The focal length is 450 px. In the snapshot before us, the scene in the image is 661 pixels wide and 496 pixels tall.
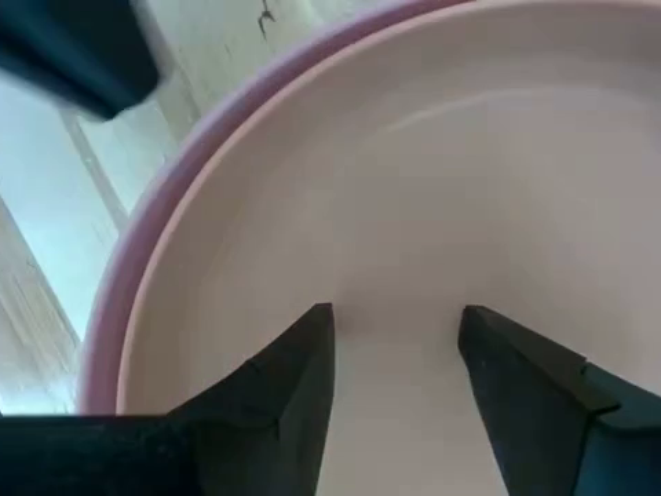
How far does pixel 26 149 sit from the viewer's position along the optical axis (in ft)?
0.549

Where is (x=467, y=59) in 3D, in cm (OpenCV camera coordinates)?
(3.2, -4.4, 10.4)

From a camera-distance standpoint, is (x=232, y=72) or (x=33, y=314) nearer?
(x=232, y=72)

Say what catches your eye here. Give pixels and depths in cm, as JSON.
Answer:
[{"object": "top plate", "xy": [493, 207], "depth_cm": 11.8}]

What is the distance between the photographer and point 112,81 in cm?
8.6

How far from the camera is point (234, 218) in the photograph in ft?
0.392

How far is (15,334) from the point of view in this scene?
0.179m

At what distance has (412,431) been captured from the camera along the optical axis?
0.130 metres

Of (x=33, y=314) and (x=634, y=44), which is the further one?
(x=33, y=314)

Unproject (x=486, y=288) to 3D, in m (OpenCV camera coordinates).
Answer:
(0.043, 0.011, 0.121)

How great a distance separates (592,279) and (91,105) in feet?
0.420

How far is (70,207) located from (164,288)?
7.6cm

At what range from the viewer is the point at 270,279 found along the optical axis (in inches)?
4.97

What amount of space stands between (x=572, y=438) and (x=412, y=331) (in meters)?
0.067

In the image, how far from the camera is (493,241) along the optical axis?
119 millimetres

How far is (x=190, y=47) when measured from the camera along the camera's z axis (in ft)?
0.483

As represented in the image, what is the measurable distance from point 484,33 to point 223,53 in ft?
0.277

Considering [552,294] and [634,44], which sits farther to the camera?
[552,294]
